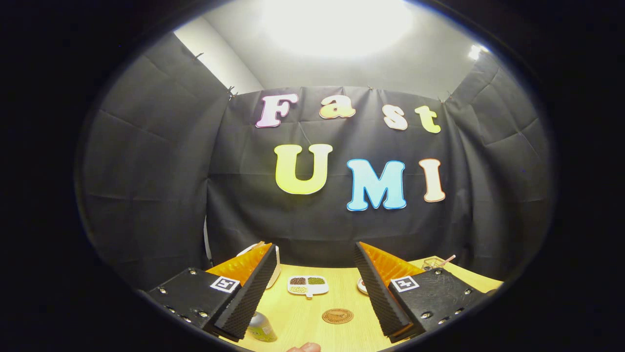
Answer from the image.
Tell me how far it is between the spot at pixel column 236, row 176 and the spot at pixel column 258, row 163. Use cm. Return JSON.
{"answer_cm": 16.3}
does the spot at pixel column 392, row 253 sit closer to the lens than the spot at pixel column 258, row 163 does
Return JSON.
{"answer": true}
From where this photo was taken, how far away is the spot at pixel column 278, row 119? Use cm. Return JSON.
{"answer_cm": 95.0}
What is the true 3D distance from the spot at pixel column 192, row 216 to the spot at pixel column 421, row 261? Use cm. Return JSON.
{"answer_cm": 132.4}
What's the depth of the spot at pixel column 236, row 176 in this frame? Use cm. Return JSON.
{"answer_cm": 85.7}
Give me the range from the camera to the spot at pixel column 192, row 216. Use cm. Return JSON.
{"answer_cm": 70.8}
